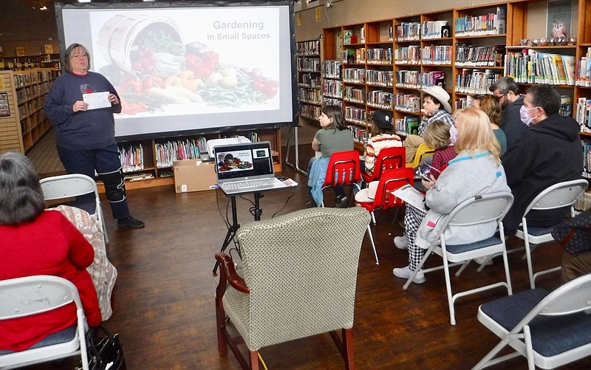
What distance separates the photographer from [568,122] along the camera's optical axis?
11.2 ft

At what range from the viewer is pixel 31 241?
6.92ft

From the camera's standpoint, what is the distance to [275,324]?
227cm

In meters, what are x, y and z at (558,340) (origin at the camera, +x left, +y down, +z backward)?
(-1.02, 0.60, -2.02)

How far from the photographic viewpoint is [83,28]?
591 cm

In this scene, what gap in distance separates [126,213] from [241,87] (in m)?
2.43

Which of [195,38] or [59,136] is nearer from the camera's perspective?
[59,136]

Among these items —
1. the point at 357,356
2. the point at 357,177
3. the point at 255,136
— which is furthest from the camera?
the point at 255,136

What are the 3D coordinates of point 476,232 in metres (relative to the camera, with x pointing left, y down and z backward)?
(-1.09, 0.29, -3.15)

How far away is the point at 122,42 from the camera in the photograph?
6.14 metres

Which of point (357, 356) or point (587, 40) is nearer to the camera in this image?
point (357, 356)

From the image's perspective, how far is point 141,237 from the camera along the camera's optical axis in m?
4.89

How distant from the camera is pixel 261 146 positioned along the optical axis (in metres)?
3.87

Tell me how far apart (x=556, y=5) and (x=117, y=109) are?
4479mm

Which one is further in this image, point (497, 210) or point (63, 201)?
point (63, 201)

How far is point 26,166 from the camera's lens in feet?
7.36

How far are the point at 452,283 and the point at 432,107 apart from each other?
2012 millimetres

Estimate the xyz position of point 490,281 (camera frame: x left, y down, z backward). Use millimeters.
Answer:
(-1371, 679, -3664)

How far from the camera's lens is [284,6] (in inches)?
262

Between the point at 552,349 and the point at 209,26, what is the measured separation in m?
5.57

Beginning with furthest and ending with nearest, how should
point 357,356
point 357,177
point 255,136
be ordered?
1. point 255,136
2. point 357,177
3. point 357,356

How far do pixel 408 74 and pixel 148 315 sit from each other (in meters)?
5.53

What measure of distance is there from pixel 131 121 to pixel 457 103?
407cm
